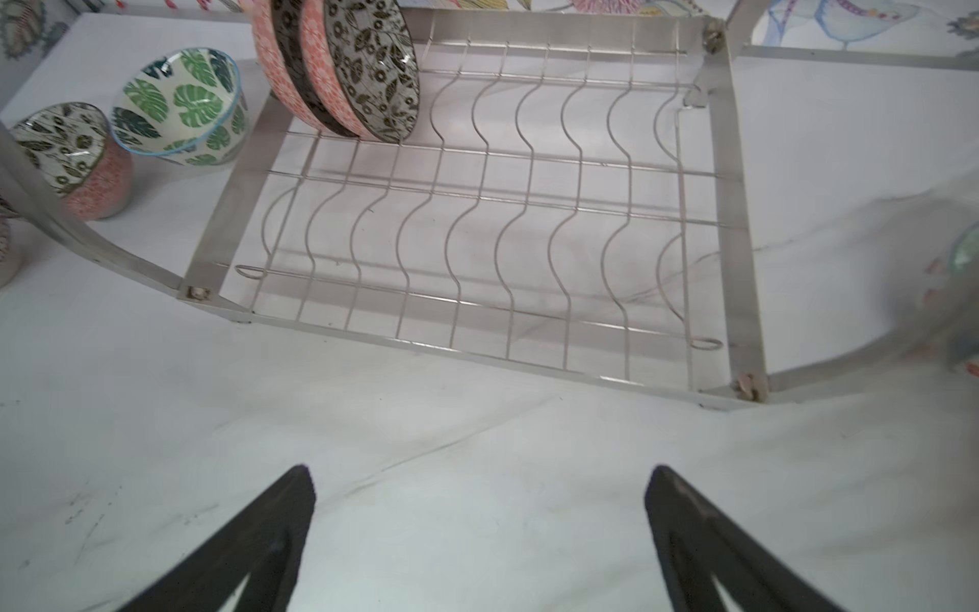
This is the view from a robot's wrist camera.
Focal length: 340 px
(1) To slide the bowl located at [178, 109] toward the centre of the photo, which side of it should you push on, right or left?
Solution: left
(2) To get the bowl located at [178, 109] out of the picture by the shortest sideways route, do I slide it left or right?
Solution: left
